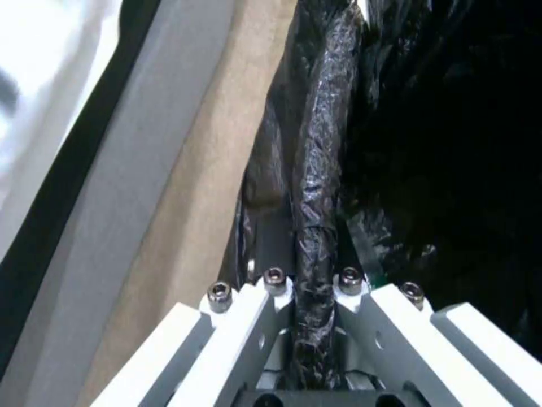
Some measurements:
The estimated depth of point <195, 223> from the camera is 540 mm.
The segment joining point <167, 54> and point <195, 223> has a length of 237 mm.
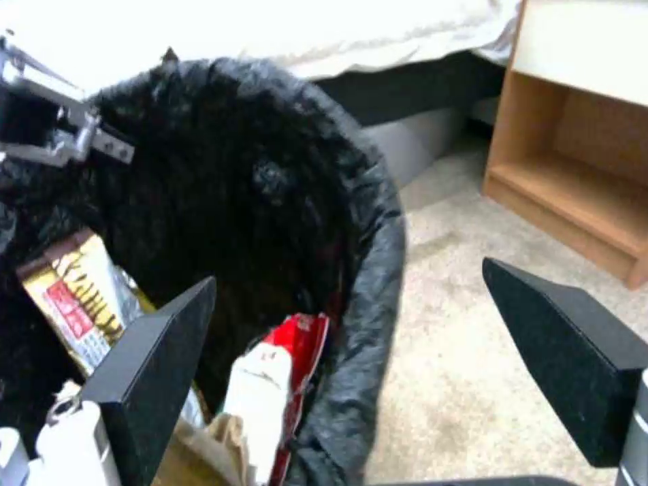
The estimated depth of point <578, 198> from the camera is 841 mm.
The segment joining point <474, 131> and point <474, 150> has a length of 157 mm.
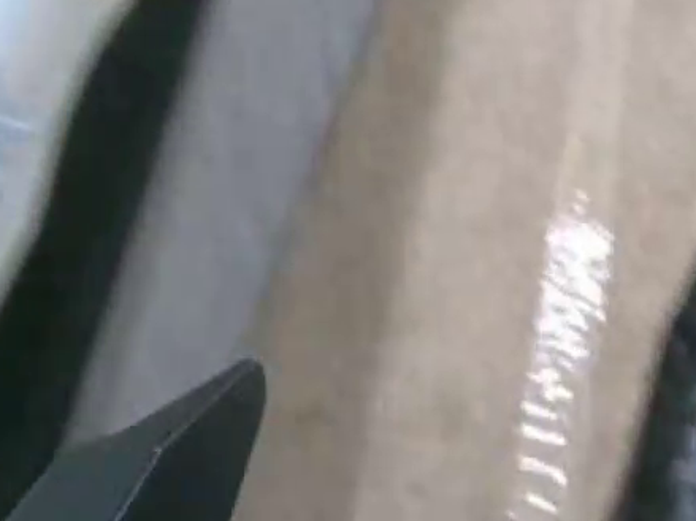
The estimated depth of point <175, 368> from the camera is 461 mm.
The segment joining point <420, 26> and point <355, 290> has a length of 188 mm.
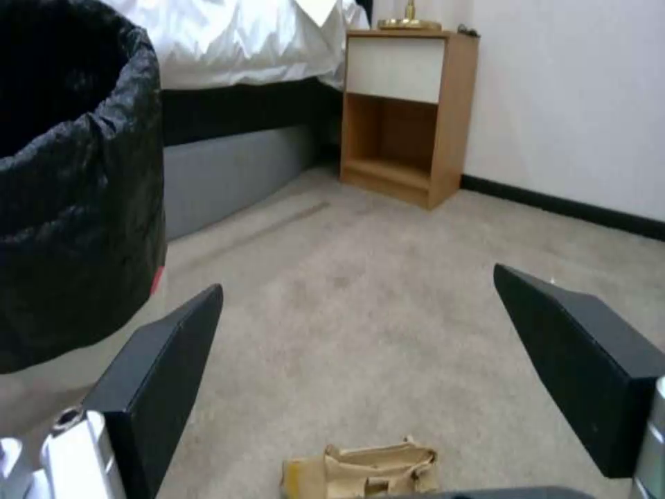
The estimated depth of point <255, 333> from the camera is 635 mm.
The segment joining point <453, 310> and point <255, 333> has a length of 415 mm.
